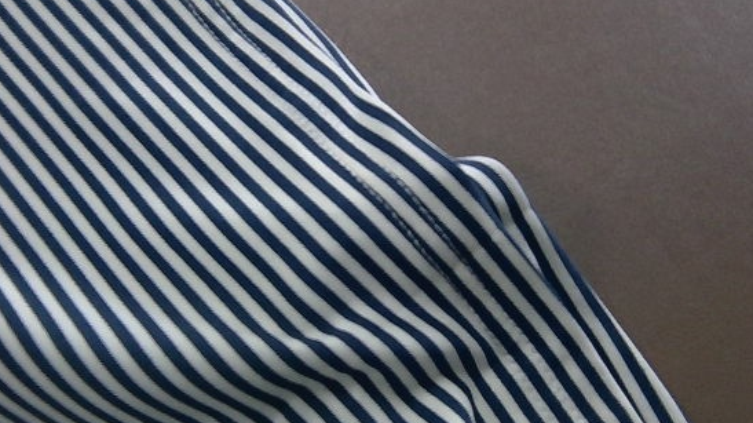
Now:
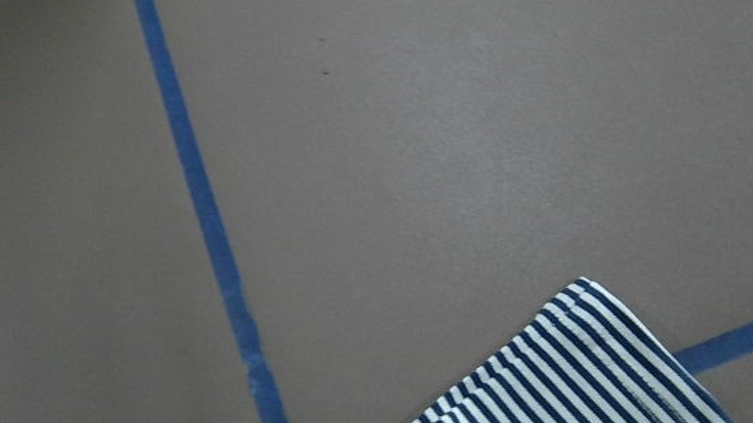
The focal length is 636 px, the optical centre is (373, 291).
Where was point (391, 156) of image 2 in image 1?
out of view
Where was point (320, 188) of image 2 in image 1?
out of view
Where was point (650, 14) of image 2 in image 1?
out of view
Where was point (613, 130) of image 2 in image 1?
out of view
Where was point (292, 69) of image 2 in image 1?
out of view
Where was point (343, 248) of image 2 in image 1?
out of view
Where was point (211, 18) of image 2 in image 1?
out of view
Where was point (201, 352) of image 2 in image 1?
out of view
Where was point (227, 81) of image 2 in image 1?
out of view
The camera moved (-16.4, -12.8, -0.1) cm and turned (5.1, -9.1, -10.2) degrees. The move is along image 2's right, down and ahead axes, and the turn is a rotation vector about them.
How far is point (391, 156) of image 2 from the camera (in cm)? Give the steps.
Match in image 1: out of view, so can't triangulate
Depth by eye ≈ 28.4 cm
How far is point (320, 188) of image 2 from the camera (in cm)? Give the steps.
Match in image 1: out of view, so can't triangulate
Depth by eye ≈ 28.2 cm
